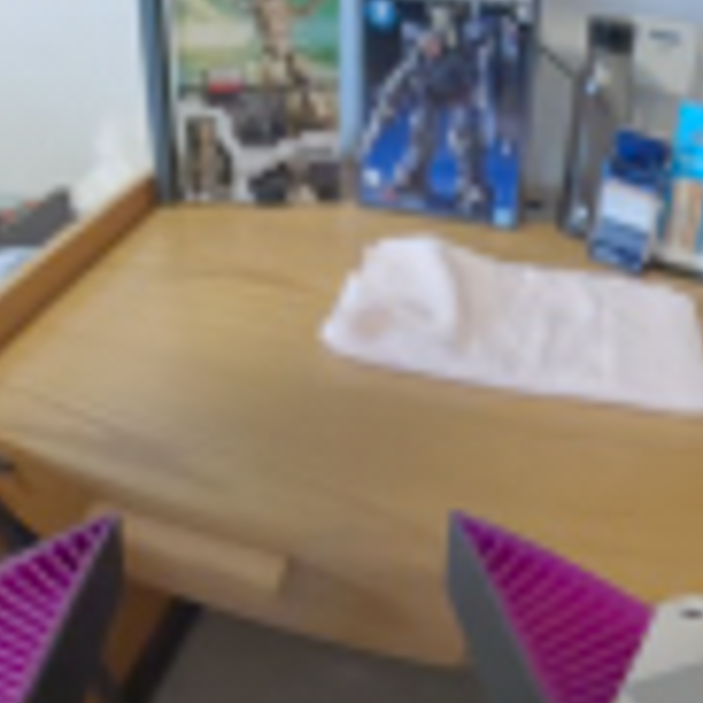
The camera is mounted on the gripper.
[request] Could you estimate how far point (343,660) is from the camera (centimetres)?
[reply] 113.4
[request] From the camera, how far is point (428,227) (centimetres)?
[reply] 77.6
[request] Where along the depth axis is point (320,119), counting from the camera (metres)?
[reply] 0.757
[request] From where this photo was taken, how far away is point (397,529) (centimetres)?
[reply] 43.9
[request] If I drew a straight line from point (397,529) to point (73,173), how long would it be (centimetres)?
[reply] 94.7
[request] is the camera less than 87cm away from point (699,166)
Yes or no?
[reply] yes
